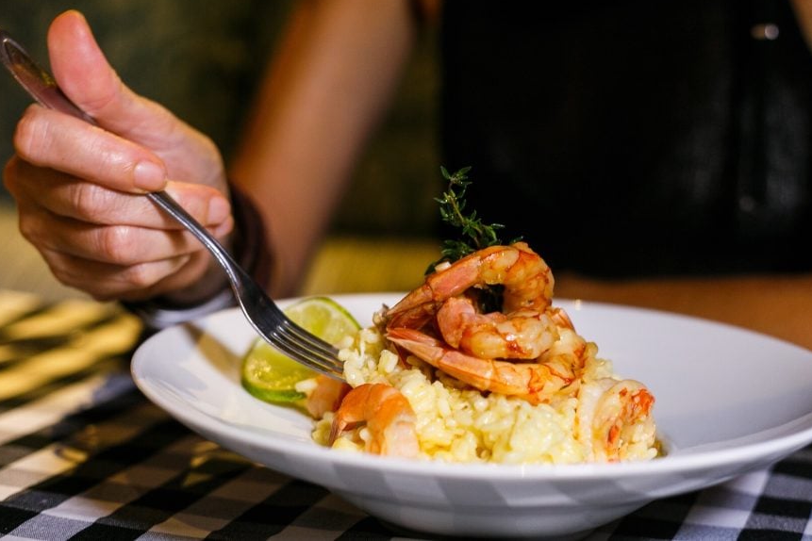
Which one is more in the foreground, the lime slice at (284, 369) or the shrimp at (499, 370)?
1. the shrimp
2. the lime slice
1
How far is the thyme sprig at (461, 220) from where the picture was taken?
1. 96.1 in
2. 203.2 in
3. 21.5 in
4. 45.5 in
3
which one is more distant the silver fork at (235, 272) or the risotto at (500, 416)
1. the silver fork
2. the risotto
1
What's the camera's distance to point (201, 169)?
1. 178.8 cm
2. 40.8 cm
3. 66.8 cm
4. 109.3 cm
3
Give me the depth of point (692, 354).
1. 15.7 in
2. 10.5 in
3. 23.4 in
3
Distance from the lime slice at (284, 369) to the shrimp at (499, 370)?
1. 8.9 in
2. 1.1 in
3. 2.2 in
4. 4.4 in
4
